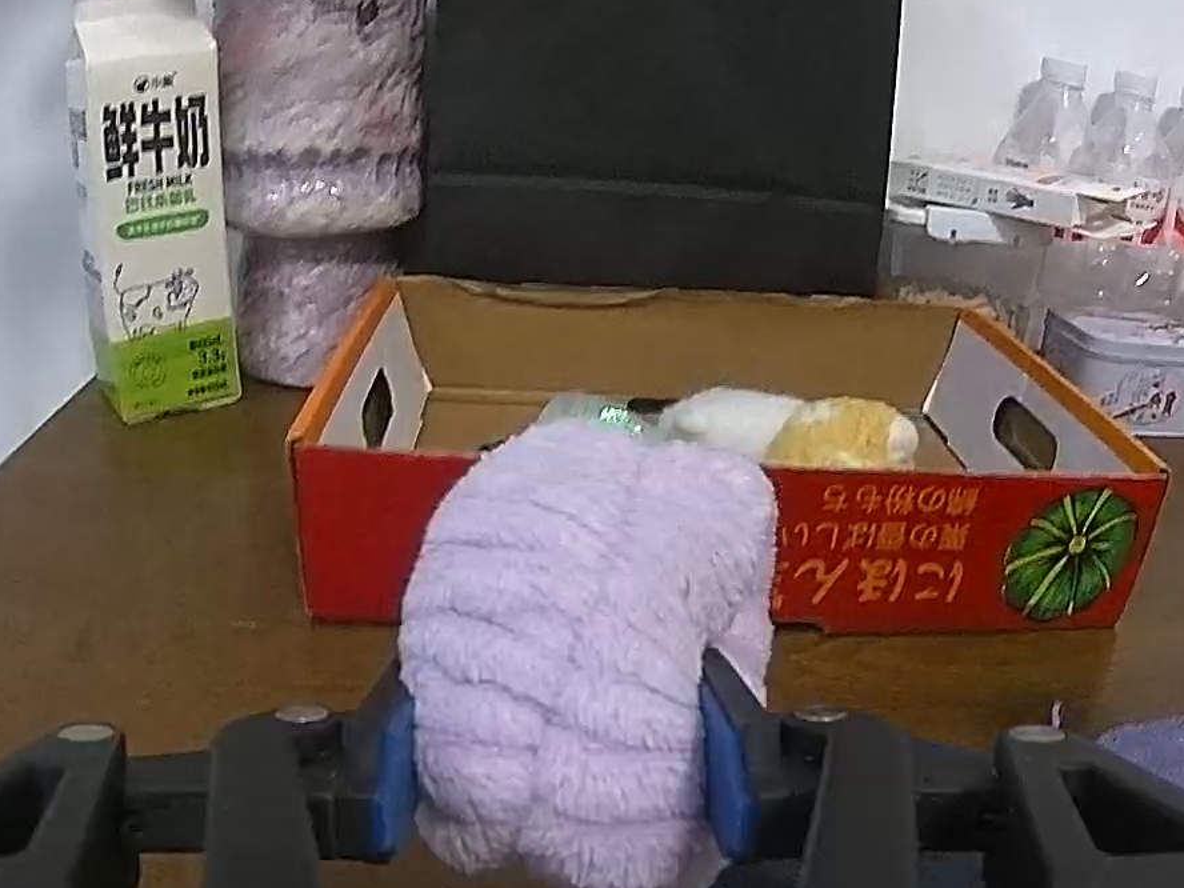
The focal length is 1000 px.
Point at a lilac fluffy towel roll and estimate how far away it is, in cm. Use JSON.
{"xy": [580, 570], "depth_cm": 13.3}
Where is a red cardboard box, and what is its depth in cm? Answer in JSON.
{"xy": [1024, 508], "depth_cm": 33.3}
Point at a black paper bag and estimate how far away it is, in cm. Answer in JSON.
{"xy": [662, 63], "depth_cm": 50.6}
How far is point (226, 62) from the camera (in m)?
0.494
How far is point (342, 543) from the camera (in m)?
0.337
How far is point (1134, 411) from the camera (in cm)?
55.3
